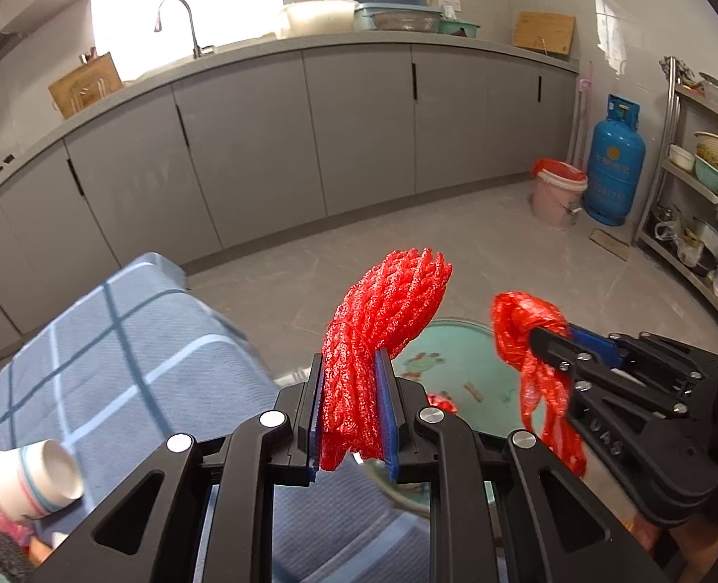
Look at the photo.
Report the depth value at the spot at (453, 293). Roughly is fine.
Maybe 950 mm.
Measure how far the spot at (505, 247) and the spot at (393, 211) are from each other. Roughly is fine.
Straight line: 510 mm.
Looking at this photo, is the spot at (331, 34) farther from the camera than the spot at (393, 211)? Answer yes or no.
No.
